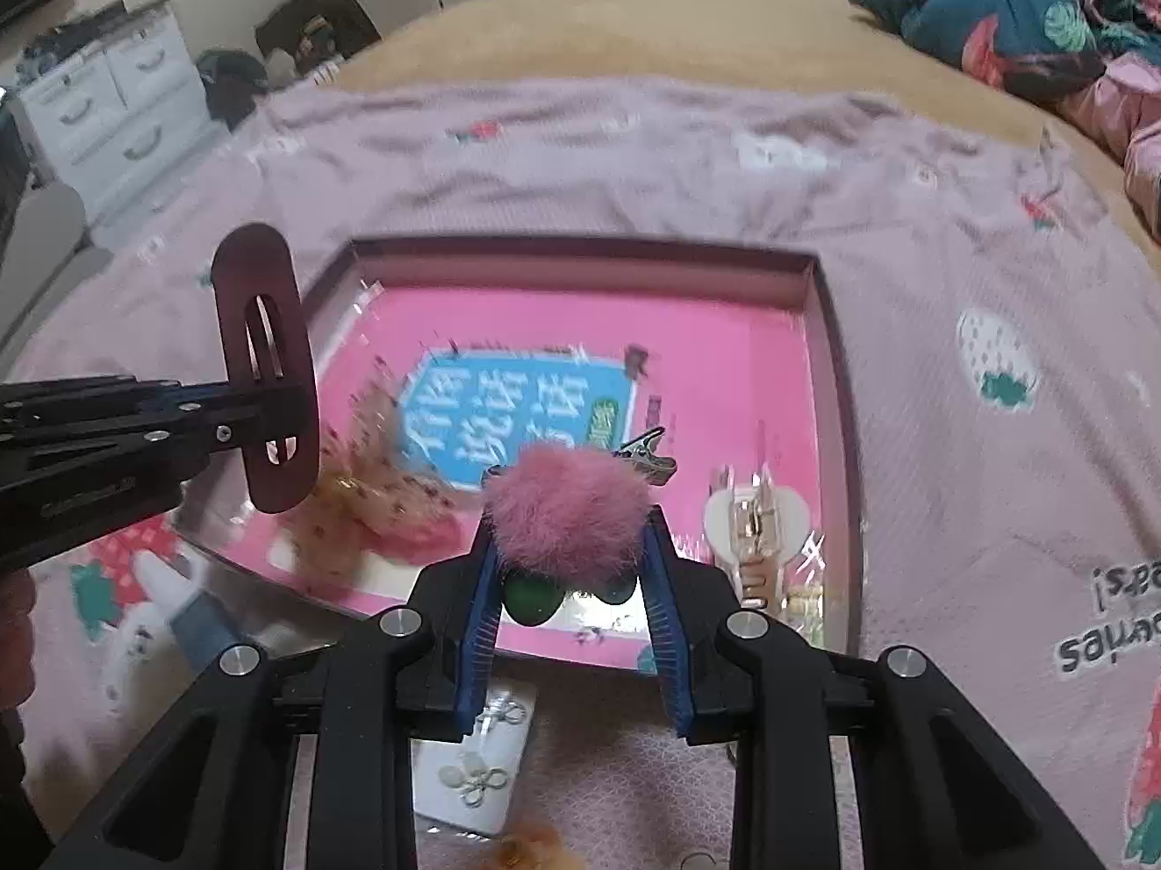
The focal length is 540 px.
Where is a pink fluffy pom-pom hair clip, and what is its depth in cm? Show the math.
Pixel: (565, 509)
Edges: (572, 448), (603, 600)
Apparent size = sqrt((603 - 572)**2 + (600 - 448)**2) = 155 px
Physical size ~ 3.2 cm
Distance = focal length * physical size / apparent size = 540 * 3.2 / 155 = 11.1 cm
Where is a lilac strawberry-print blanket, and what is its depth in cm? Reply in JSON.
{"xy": [950, 272], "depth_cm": 29.2}
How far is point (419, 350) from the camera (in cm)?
31.2
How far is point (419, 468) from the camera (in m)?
0.251
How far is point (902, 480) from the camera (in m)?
0.214
